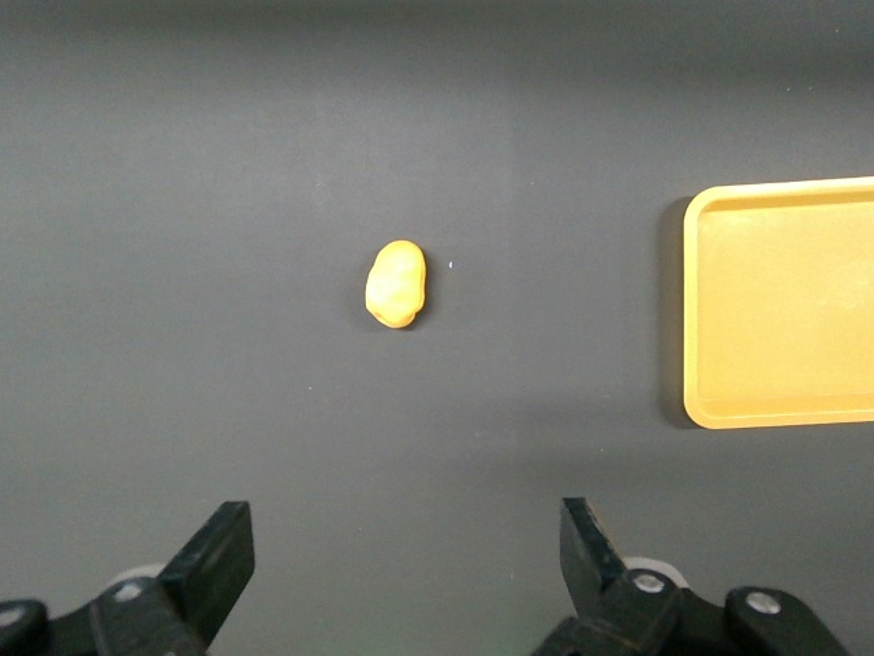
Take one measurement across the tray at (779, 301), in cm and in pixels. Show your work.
True size ≈ 25.9 cm
Edge pixels: (779, 183), (779, 424)
Apparent size = 424 - 183 = 241 px
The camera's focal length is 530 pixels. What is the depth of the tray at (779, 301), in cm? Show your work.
Depth = focal length × true size / apparent size = 530 × 25.9 / 241 = 57.0 cm
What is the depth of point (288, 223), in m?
0.593
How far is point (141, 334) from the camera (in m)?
0.613
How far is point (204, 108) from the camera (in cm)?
57.9
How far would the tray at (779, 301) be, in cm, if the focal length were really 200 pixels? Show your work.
Depth = focal length × true size / apparent size = 200 × 25.9 / 241 = 21.5 cm
